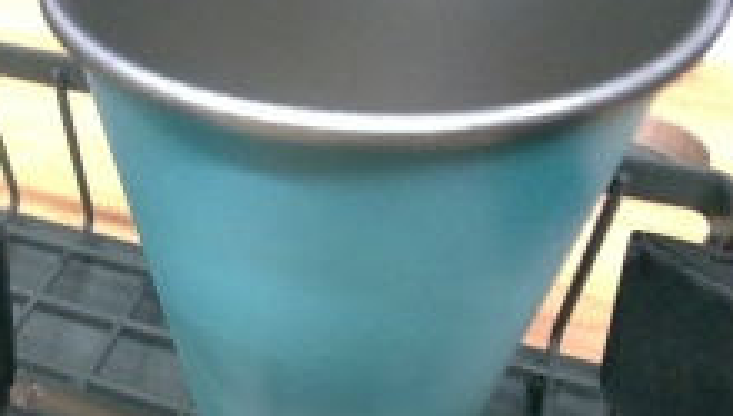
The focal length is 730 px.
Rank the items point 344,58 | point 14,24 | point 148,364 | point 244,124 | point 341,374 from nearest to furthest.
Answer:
point 244,124 < point 341,374 < point 344,58 < point 148,364 < point 14,24

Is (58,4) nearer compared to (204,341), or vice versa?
(58,4)

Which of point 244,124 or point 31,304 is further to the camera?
point 31,304

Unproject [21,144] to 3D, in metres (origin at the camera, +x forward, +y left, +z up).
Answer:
(0.308, 0.156, 0.029)

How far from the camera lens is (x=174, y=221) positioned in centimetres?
8.9

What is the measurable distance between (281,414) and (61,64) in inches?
4.54

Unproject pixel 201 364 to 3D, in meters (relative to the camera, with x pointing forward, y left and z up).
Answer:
(0.119, 0.028, -0.026)

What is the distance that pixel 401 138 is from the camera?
6.7 cm

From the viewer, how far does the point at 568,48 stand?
124 millimetres

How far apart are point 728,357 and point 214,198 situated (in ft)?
0.18

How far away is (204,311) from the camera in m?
0.10

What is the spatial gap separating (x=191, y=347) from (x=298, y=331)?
31 millimetres

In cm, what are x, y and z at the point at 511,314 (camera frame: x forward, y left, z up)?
(10.4, -1.9, -1.5)

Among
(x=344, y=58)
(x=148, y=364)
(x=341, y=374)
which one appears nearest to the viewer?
(x=341, y=374)

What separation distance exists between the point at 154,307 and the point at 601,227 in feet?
0.40

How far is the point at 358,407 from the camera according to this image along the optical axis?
4.29 inches

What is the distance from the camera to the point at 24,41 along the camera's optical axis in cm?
37.5

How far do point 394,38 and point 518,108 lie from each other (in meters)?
0.08

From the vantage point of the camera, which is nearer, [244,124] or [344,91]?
[244,124]

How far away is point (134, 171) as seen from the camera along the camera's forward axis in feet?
0.29

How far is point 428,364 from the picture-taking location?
102 millimetres

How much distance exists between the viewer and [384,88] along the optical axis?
15.2 centimetres

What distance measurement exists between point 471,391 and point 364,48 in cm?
6.9
